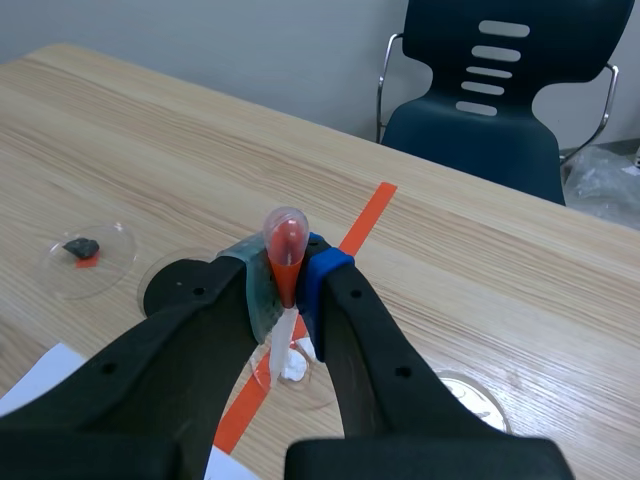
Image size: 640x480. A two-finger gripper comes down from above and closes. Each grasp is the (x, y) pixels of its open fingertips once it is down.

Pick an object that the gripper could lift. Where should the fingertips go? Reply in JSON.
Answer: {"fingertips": [[57, 263], [110, 239]]}

